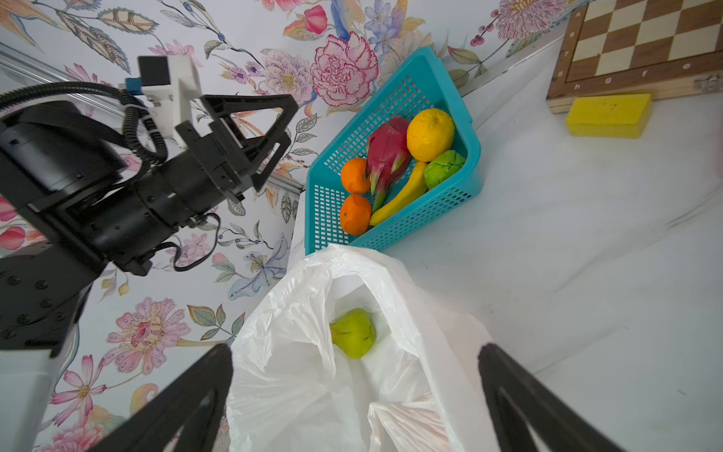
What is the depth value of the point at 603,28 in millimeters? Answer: around 288 mm
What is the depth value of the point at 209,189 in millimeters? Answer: around 240 mm
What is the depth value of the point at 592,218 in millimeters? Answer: around 269 mm
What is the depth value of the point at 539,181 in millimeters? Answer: around 317 mm
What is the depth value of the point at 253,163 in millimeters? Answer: around 214 mm
